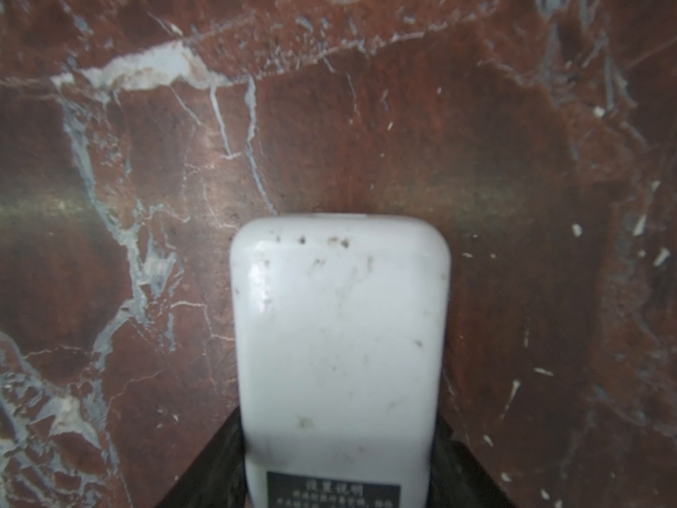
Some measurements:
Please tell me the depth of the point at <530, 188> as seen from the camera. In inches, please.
3.4 in
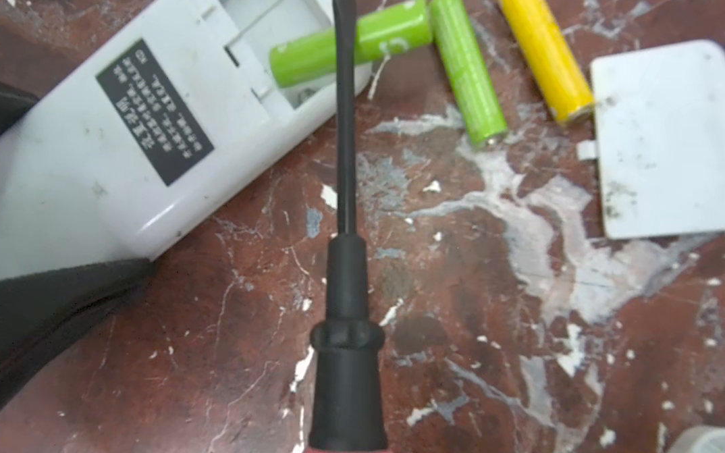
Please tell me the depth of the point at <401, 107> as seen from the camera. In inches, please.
5.8 in
